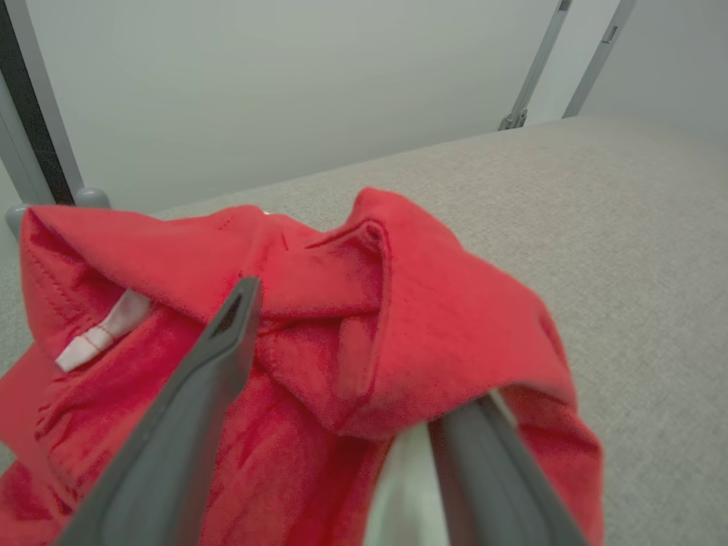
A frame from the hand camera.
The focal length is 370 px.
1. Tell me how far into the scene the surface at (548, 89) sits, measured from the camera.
102.2 centimetres.
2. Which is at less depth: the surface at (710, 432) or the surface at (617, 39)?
The surface at (710, 432).
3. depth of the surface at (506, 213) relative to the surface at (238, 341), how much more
24.6 centimetres.
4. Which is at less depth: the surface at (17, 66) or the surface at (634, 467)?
The surface at (634, 467).
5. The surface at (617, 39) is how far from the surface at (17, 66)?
112.5 centimetres.
